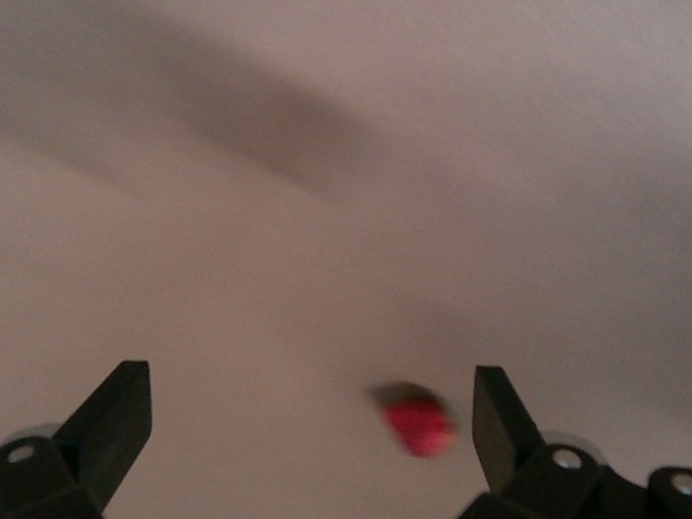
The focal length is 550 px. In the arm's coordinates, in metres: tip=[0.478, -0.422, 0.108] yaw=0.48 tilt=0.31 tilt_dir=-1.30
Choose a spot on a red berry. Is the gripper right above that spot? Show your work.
Red berry: at (416, 426)
Where the gripper would land: (340, 228)
Error right in the image: about 0.039 m
Error up in the image: about -0.116 m
Image right, in the arm's axes = (cos(yaw), sin(yaw)) = (cos(0.48), sin(0.48)) = (0.887, 0.462)
Image up, in the arm's axes = (-sin(yaw), cos(yaw)) = (-0.462, 0.887)
Move = error right * image right + error up * image up = 0.039 * (0.887, 0.462) + (-0.116) * (-0.462, 0.887) = (0.088, -0.085) m
Goal = tip + move = (0.478, -0.422) + (0.088, -0.085) = (0.566, -0.507) m
Length of the move = sqrt(0.088^2 + (-0.085)^2) = 0.122 m
Lined up (within 0.02 m)? 0.122 >= 0.02, so no
